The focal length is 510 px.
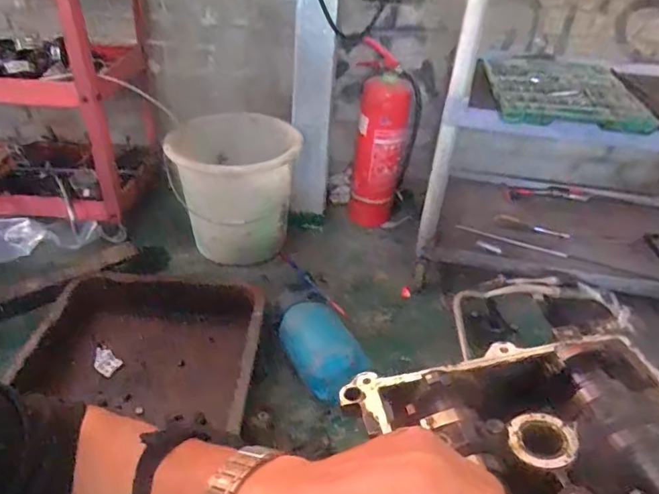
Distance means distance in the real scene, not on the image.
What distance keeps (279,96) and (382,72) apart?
331mm

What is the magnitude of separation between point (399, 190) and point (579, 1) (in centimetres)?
59.6

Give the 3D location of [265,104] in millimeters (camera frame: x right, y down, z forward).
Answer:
(-188, -405, 1507)

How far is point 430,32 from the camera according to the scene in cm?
136.2

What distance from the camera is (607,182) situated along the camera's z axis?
1.59 meters

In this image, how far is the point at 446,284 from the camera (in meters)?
1.24

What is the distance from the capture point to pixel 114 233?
50.23 inches

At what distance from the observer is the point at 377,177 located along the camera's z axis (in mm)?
1426

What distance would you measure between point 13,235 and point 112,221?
10.74 inches

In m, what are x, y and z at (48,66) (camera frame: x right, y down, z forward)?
(-0.647, -0.412, 1.179)

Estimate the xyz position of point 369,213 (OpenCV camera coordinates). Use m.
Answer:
(0.113, -0.093, 1.510)

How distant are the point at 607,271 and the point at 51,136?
1529mm

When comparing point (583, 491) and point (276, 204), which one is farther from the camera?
point (276, 204)

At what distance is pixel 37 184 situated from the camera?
1281 mm

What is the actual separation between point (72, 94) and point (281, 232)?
1.870ft

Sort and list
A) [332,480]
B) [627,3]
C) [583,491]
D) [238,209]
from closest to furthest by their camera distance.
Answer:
[332,480]
[583,491]
[238,209]
[627,3]

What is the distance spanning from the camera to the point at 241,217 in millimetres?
1216

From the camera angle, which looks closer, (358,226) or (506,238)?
(506,238)

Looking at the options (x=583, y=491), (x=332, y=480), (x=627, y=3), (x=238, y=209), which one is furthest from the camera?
(x=627, y=3)

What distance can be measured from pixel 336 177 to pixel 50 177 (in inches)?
30.45

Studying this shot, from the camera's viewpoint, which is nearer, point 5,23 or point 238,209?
point 238,209

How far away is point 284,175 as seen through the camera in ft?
3.87

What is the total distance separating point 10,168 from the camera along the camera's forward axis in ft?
4.18
